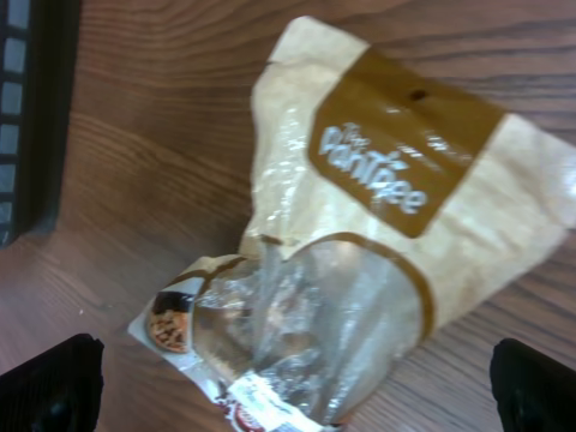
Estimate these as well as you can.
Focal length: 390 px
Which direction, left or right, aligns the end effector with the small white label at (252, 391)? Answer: left
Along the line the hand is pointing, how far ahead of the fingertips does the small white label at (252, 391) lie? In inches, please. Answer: 2.8 in
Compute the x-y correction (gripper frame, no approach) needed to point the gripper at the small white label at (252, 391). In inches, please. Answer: left: 1.1 in; down: 3.7 in
